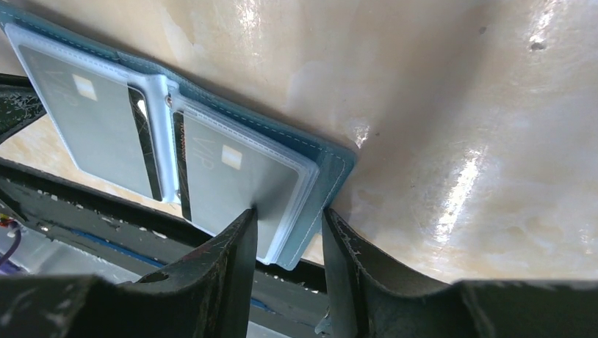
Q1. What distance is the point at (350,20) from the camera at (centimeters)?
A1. 9

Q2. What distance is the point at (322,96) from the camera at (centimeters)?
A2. 11

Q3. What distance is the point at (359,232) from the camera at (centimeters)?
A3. 15

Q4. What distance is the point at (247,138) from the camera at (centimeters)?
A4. 12

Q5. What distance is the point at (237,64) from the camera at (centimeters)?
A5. 11

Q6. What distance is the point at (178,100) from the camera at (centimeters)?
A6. 12

